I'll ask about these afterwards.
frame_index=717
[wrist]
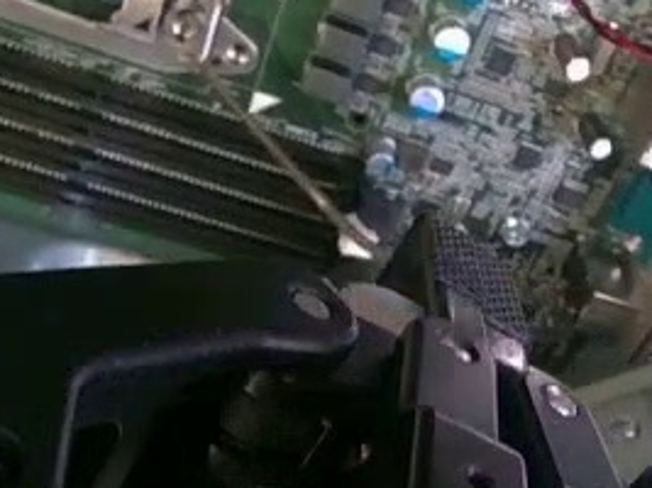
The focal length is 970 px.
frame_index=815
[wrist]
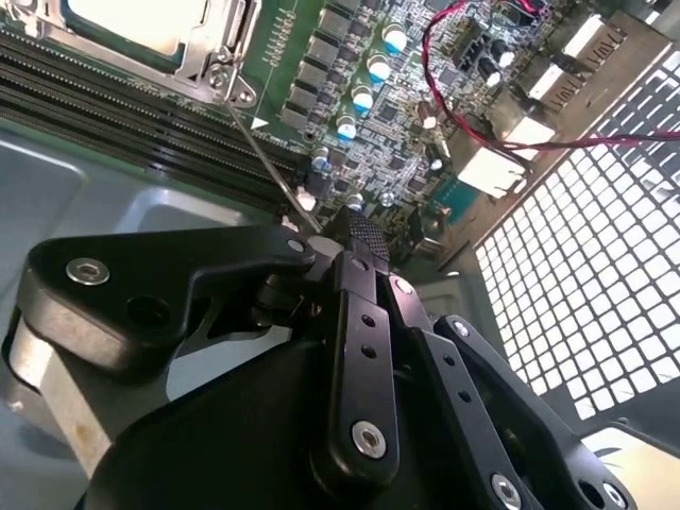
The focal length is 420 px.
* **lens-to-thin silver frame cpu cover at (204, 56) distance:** 6.3 inches
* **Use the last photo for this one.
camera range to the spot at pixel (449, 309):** 7.0 inches
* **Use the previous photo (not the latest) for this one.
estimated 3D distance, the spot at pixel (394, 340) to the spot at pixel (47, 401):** 2.1 inches
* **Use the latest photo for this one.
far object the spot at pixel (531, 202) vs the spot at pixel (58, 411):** the spot at pixel (531, 202)
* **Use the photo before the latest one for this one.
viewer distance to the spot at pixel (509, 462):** 3.7 inches
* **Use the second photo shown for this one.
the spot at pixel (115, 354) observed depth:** 2.5 inches
